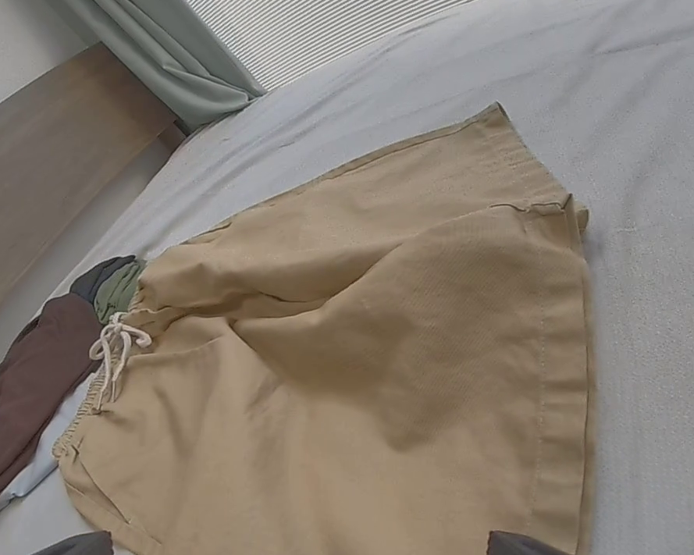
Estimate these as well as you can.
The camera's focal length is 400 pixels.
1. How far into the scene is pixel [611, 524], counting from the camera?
12.4 centimeters
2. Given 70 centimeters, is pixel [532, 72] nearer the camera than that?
Yes
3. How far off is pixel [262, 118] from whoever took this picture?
95.2 centimeters
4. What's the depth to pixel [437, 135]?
40.9 centimeters
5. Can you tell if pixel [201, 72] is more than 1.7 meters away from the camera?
No
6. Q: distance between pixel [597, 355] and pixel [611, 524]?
7.8 centimeters
